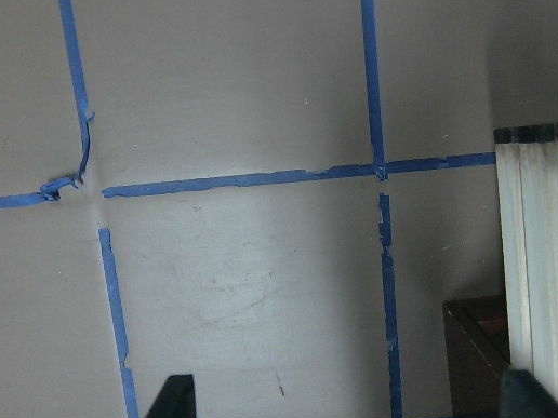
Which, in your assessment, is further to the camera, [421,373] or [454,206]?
[421,373]

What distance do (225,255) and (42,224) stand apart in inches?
6.33

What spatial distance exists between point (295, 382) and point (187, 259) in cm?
15.0

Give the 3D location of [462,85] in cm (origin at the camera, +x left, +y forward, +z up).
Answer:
(-15.1, 40.4, 10.2)

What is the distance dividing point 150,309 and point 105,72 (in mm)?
208

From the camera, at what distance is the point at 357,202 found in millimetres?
427

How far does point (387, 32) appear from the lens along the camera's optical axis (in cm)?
40.1

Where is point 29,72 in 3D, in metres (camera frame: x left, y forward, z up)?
(0.206, 0.425, 0.113)

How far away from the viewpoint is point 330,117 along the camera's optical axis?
0.416 metres

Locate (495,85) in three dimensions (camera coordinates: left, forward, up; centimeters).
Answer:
(-17.9, 40.2, 10.2)

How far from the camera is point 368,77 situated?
1.339 ft

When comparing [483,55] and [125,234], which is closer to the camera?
[483,55]

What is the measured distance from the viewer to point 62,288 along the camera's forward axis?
457 mm

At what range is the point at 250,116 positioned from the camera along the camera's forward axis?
1.378ft

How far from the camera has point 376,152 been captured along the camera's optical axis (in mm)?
418

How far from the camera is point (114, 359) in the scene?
0.465m

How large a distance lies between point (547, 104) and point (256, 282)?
0.289 m

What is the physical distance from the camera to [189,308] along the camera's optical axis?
0.453m

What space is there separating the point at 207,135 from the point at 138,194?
7.9 centimetres

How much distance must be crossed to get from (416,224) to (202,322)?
0.209 metres
